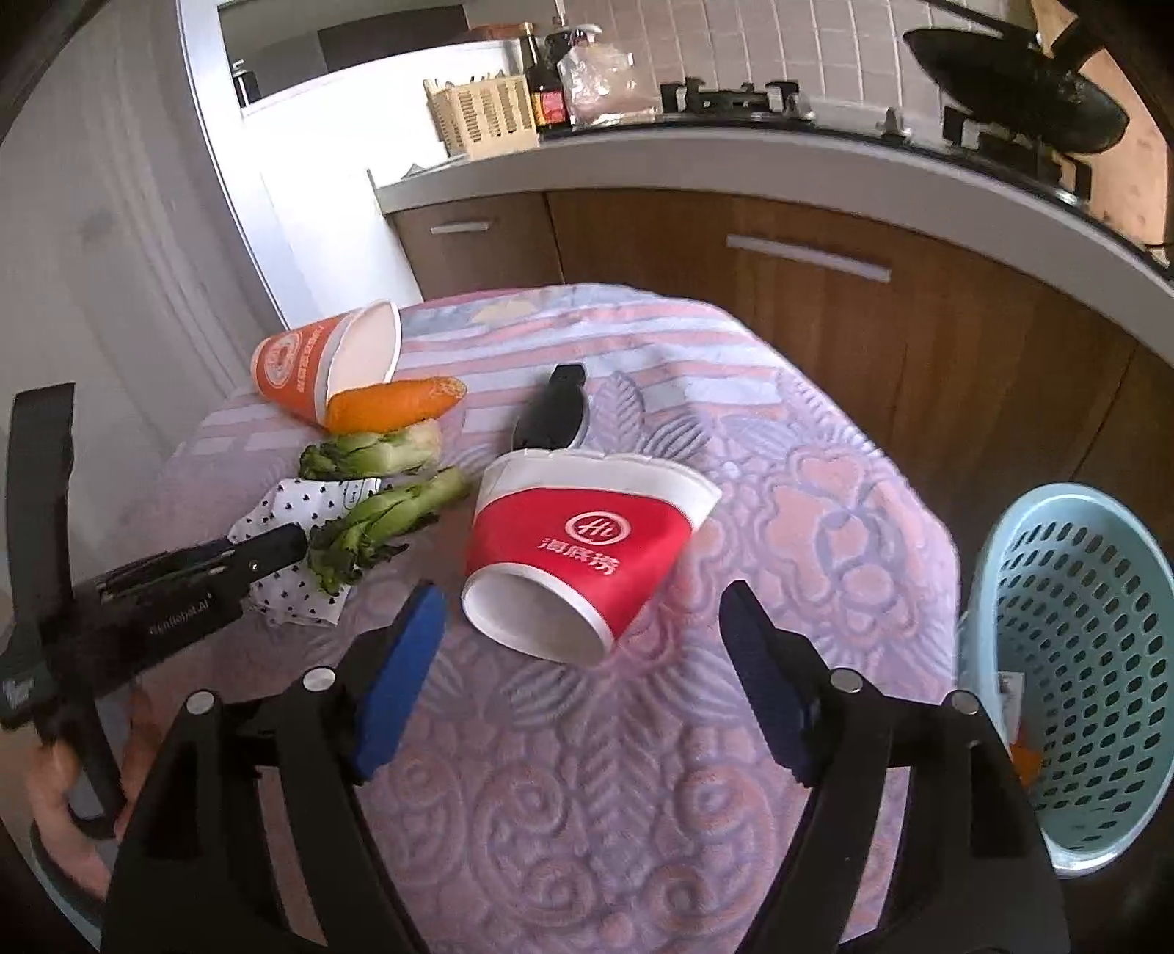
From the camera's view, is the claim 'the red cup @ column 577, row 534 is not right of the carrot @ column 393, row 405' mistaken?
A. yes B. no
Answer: A.
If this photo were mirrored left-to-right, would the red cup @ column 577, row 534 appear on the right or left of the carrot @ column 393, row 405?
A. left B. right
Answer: A.
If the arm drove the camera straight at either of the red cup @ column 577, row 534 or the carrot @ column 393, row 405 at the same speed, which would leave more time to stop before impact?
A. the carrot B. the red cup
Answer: A.
